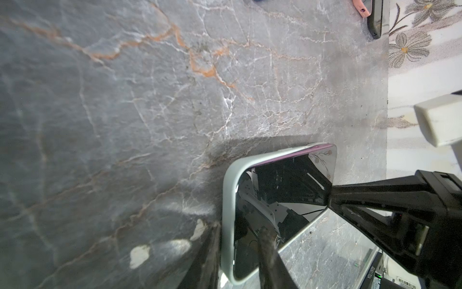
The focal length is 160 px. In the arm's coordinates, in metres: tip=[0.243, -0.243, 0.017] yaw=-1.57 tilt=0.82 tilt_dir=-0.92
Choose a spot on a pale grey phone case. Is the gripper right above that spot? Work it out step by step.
Pale grey phone case: at (227, 200)
Going straight down, the gripper lands at: (233, 235)
Offset right in the image ≈ -0.004 m
Offset up in the image ≈ 0.019 m
Image right, in the arm's axes = (cos(yaw), sin(yaw)) = (cos(-1.57), sin(-1.57)) = (0.001, -1.000)
Image up, in the arm's axes = (-sin(yaw), cos(yaw)) = (1.000, 0.001)
Move = offset right × image right + offset up × image up = -0.004 × (0.001, -1.000) + 0.019 × (1.000, 0.001) = (0.019, 0.004) m
Target = tip + move = (0.243, -0.243) + (0.019, 0.004) = (0.262, -0.239) m
Distance to move = √(0.019² + 0.004²) = 0.019 m
Lined up (within 0.02 m)? 0.019 < 0.02, so yes
